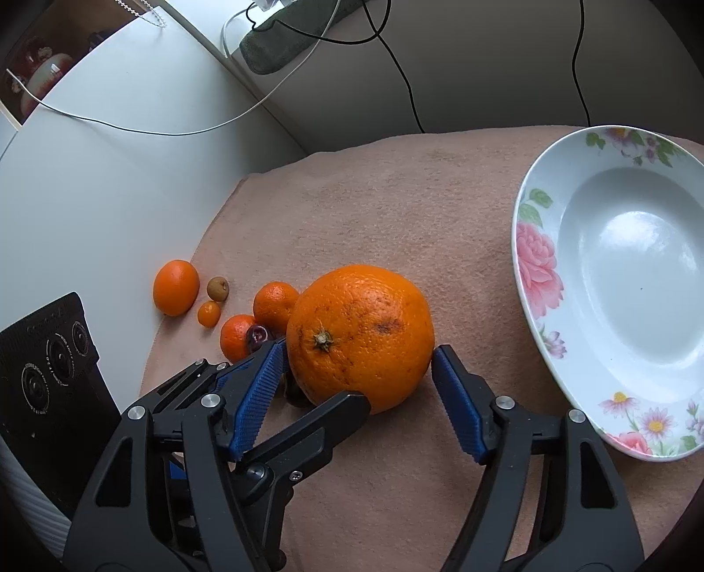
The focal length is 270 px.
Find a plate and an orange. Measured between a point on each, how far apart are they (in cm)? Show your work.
Plate: at (577, 280), depth ≈ 9.6 cm
Orange: at (360, 326), depth ≈ 10.3 cm
Offset in the image plane ≈ 10.5 cm
Depth offset = 10.3 − 9.6 = 0.7 cm
Distance = √(offset in the image plane² + depth offset²) = √(10.5² + 0.7²) = 10.5 cm
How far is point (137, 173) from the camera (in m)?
0.263
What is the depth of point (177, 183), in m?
0.318
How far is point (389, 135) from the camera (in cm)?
38.5
